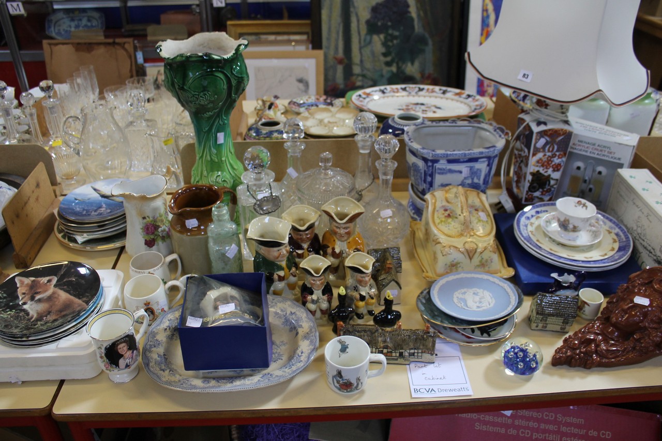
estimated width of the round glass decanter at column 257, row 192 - 0.10 m.
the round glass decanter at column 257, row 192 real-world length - 0.27 m.
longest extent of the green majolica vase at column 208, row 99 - 0.37 m.
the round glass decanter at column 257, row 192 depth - 1.64 m.
